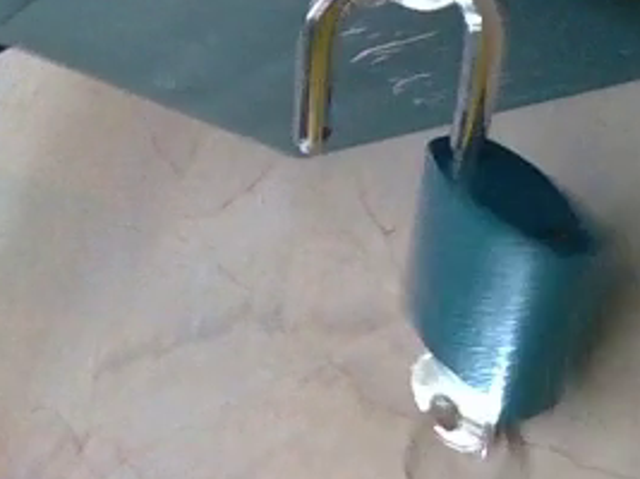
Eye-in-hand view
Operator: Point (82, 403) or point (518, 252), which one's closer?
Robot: point (518, 252)
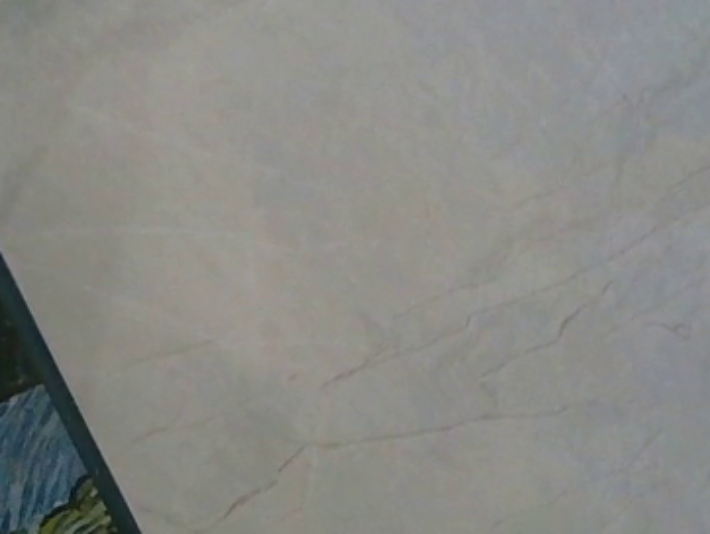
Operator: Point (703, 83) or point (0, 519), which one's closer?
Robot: point (0, 519)
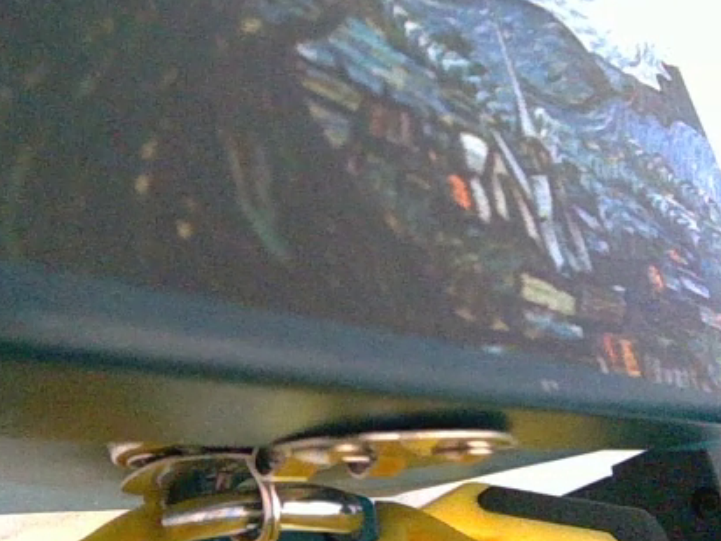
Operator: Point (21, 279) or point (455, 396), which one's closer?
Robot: point (21, 279)
